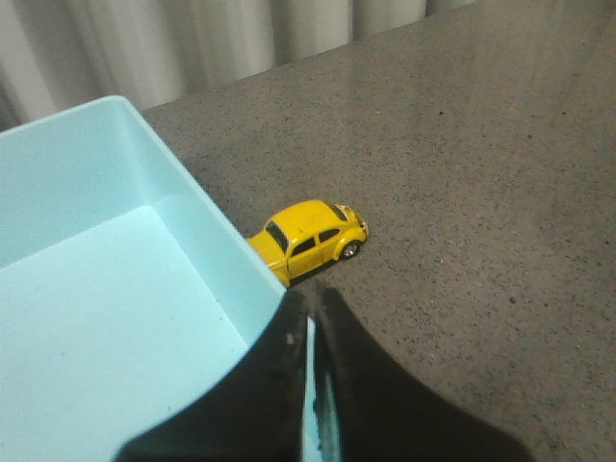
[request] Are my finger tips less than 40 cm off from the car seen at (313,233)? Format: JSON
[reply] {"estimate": true}
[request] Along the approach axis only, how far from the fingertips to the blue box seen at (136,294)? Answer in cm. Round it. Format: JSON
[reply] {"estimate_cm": 20}
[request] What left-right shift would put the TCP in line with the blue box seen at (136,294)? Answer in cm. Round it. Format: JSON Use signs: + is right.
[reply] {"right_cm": -12}
